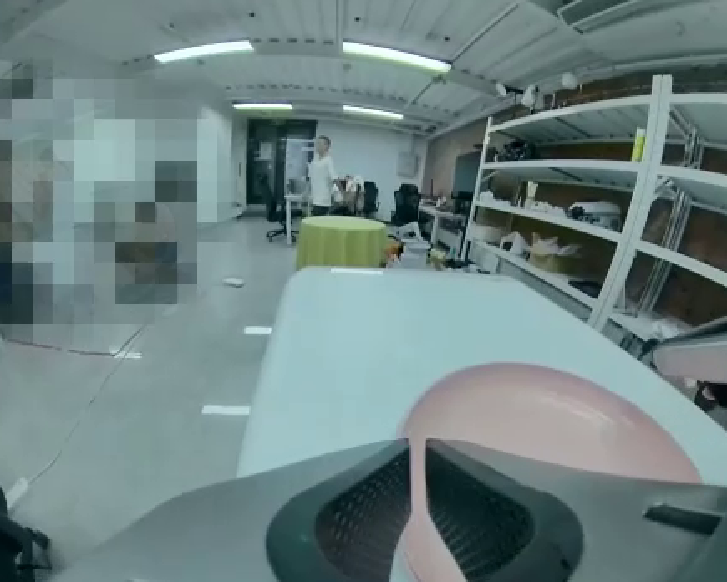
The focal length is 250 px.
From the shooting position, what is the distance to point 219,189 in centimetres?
543.4

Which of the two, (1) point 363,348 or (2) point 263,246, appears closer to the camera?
(1) point 363,348

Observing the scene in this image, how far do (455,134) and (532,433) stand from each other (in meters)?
6.041

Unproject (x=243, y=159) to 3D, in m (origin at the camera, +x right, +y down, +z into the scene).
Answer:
(-3.271, -3.436, 6.316)

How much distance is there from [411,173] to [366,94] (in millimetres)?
2264

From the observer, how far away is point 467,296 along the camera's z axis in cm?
51.7

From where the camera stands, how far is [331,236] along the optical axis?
162.8cm

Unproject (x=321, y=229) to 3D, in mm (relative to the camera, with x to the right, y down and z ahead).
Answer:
(-272, -390, 1640)

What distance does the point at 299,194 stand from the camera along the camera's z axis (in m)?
4.009

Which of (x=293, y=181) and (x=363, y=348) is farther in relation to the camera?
(x=293, y=181)

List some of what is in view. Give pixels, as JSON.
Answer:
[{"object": "plate", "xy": [557, 410]}]

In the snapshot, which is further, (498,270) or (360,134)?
(360,134)

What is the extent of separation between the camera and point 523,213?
188.3 cm

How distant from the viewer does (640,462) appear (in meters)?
0.118

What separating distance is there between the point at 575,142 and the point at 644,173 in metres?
1.441

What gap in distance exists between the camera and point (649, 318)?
3.061ft

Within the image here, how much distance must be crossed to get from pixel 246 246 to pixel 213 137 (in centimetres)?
281.5

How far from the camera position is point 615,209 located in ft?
4.215
